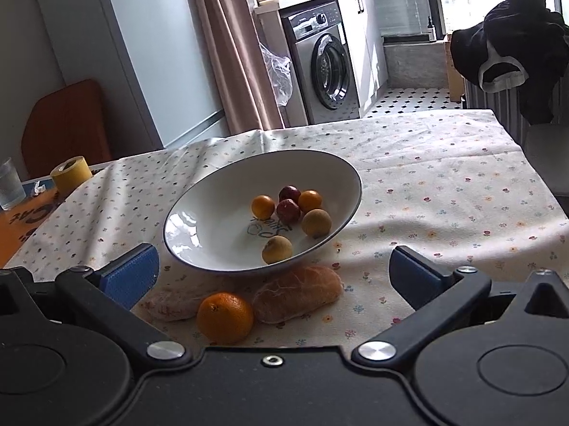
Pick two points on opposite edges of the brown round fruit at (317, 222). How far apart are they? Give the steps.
Physical size ≈ 2.9 cm
Edges: (302, 229), (330, 218)
Apparent size = sqrt((330 - 302)^2 + (229 - 218)^2) = 30 px
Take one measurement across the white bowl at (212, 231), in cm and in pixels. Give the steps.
Physical size ≈ 20.0 cm
Edges: (167, 246), (360, 181)
Apparent size = sqrt((360 - 167)^2 + (246 - 181)^2) = 204 px
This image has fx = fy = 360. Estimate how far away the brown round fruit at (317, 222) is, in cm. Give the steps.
Depth = focal length * physical size / apparent size = 360 * 2.9 / 30 = 34.8 cm
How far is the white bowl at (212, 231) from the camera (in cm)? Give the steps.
Depth = focal length * physical size / apparent size = 360 * 20.0 / 204 = 35.3 cm
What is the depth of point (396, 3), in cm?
256.8
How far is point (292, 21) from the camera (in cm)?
168.4
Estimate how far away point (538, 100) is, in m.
0.922
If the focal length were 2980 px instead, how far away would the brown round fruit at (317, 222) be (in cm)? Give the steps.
Depth = focal length * physical size / apparent size = 2980 * 2.9 / 30 = 288.1 cm
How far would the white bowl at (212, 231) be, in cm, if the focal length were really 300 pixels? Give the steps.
Depth = focal length * physical size / apparent size = 300 * 20.0 / 204 = 29.4 cm
